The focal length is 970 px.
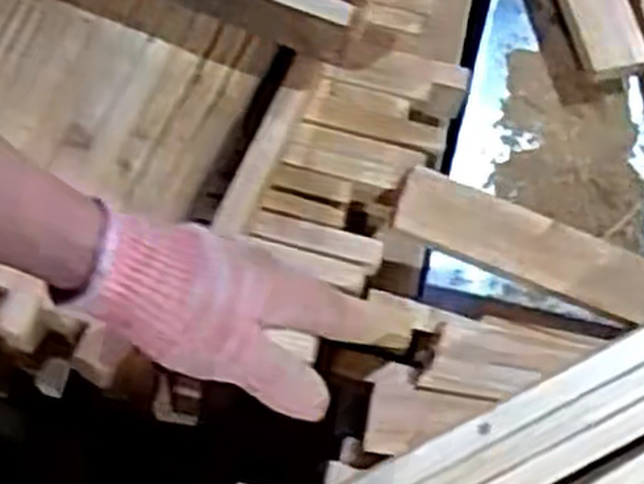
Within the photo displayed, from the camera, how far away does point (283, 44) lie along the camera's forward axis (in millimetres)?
664

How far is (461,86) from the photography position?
2.378 ft

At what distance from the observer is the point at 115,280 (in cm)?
45.4

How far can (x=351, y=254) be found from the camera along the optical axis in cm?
67.4

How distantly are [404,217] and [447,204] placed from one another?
32mm

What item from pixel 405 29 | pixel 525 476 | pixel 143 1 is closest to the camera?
pixel 525 476

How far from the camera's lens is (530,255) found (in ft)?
2.256

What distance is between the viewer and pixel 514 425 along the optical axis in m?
0.613

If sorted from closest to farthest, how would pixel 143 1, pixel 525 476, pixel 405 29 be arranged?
pixel 525 476 < pixel 143 1 < pixel 405 29

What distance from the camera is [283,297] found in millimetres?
499

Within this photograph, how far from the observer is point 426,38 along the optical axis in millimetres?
740

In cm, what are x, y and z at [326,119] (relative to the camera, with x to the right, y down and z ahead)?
(0.3, -8.9, 70.9)

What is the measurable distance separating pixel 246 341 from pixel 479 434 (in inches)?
7.98

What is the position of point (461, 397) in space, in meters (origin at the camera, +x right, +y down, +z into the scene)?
(0.094, 0.106, 0.665)

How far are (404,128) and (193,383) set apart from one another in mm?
238

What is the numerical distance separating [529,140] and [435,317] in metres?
0.211

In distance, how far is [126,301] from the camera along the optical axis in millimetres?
457

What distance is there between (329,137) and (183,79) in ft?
0.385

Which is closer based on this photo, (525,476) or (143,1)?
(525,476)

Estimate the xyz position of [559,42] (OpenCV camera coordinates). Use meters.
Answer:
(0.202, -0.170, 0.846)

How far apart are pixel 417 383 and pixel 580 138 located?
11.05 inches

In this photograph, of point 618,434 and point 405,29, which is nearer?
point 618,434
